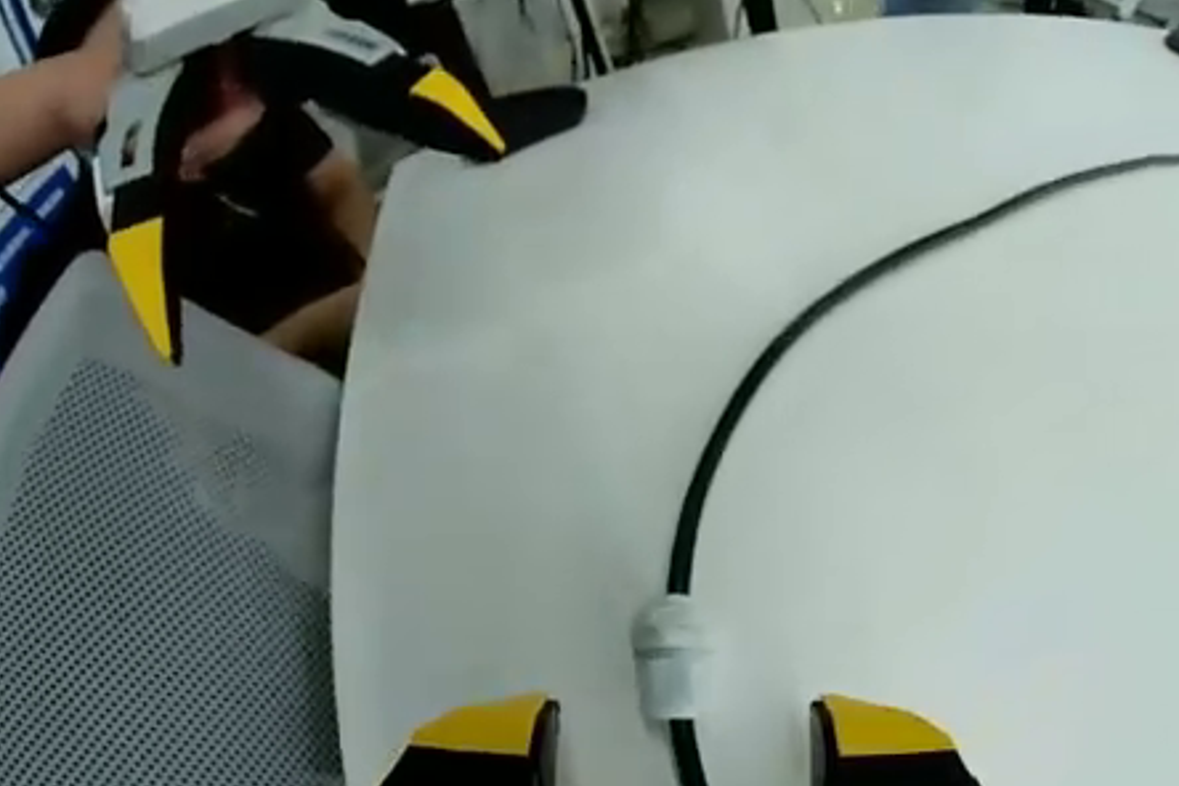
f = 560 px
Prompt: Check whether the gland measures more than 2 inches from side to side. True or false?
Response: false

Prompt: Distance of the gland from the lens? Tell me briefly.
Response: Looks like 5.6 inches.

